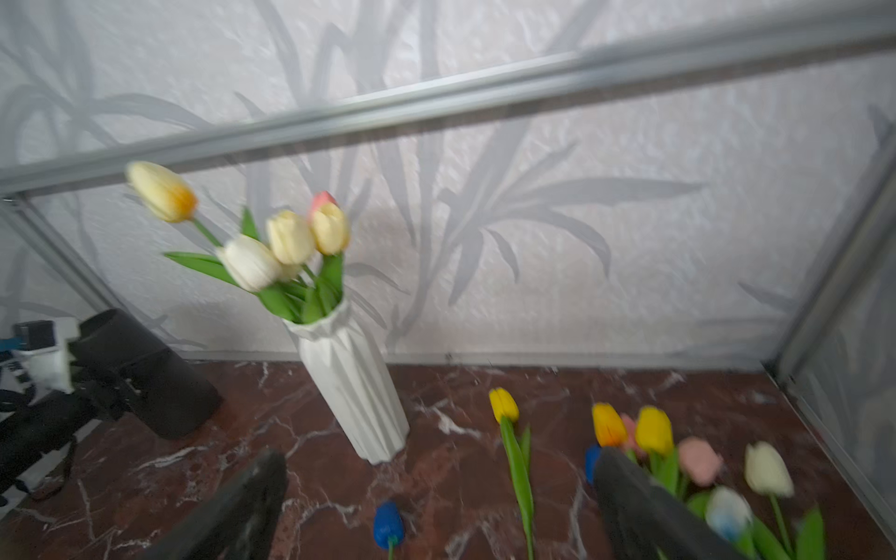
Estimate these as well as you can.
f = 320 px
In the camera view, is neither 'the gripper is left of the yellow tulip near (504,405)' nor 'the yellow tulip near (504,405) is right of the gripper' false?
yes
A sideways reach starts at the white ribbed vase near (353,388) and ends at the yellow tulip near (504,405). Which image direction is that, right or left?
right
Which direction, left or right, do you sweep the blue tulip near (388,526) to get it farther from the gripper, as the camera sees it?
left
